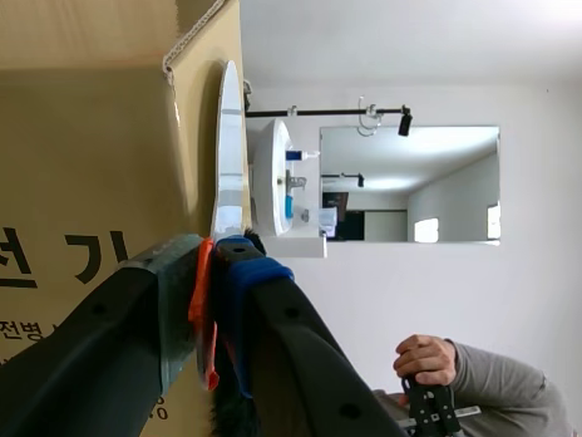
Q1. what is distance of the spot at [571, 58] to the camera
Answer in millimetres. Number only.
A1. 2268

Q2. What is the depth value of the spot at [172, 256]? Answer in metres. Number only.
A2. 0.094

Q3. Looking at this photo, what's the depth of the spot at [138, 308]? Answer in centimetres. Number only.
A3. 7.9

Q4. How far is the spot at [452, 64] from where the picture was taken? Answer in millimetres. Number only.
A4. 2353

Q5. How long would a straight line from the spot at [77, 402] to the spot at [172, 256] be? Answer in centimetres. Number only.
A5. 3.7

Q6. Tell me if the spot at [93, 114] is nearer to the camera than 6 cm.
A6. no

